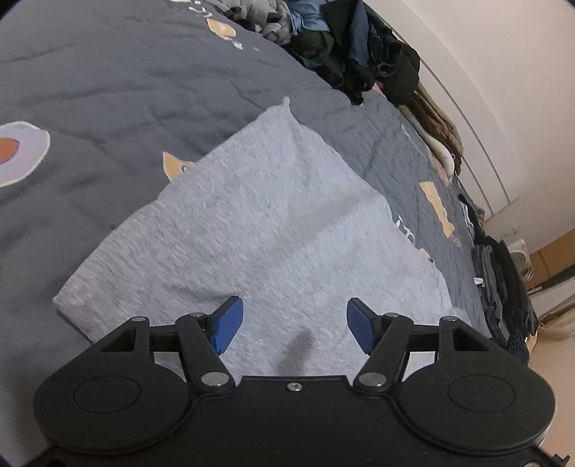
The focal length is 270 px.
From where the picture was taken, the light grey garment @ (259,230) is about 19.9 cm away.
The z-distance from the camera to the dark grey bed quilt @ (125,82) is 17.2 cm.
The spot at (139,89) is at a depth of 18.1 cm.
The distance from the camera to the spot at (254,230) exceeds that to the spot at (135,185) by 4.6 cm.
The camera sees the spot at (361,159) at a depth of 43.5 cm.
